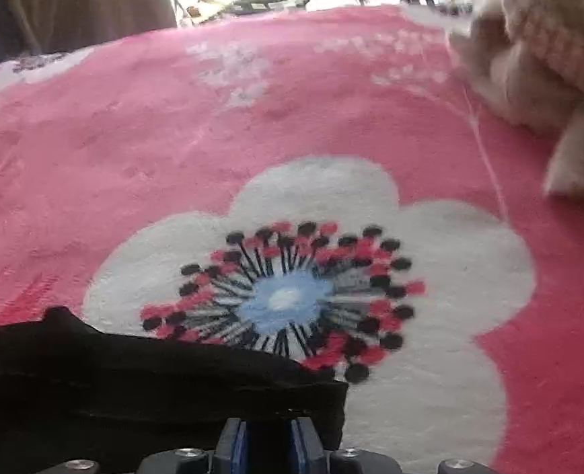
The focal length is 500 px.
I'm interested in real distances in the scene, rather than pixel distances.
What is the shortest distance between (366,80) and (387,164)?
0.13m

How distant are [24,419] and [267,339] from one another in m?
0.12

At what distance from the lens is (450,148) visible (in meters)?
0.34

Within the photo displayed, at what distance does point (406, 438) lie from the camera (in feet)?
0.60

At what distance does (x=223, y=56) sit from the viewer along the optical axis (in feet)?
1.69

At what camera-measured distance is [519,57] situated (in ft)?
1.08

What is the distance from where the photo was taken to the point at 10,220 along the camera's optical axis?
35.9 centimetres

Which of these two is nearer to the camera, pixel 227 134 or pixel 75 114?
pixel 227 134

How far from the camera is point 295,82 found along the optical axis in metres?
0.44

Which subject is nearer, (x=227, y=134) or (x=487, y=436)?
(x=487, y=436)

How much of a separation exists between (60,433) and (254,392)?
0.265ft

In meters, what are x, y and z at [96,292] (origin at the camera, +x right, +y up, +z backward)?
(-0.115, -0.030, -0.280)

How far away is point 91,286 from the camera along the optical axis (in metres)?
0.28

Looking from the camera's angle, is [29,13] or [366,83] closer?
[366,83]

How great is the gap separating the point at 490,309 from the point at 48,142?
418mm

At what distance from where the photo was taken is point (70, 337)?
213 millimetres

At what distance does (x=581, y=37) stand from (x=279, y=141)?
230 mm

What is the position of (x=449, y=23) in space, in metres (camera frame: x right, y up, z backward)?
(0.177, 0.245, -0.513)

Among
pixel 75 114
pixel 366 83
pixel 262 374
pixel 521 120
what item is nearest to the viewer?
pixel 262 374

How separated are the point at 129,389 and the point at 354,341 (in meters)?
0.10

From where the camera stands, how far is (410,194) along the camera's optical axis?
30.6 centimetres

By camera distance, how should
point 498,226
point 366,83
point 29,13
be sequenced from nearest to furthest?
point 498,226, point 366,83, point 29,13

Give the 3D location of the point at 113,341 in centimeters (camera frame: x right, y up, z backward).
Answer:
(-7.5, -4.2, -19.8)
